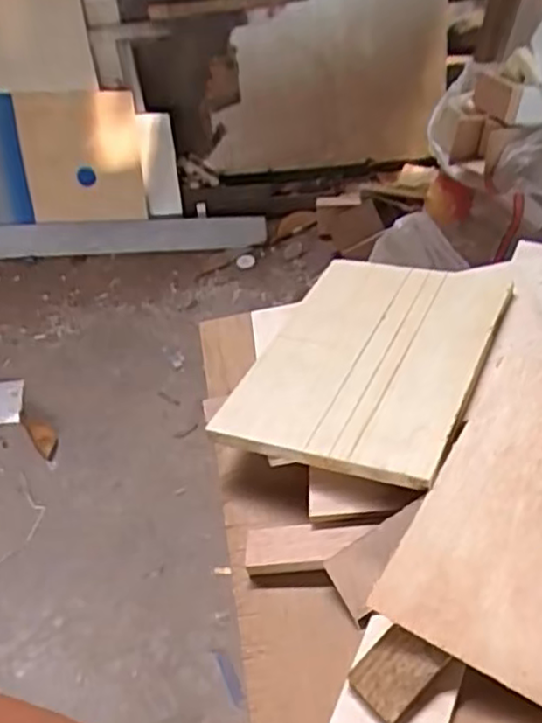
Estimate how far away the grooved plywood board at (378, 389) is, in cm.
73.6
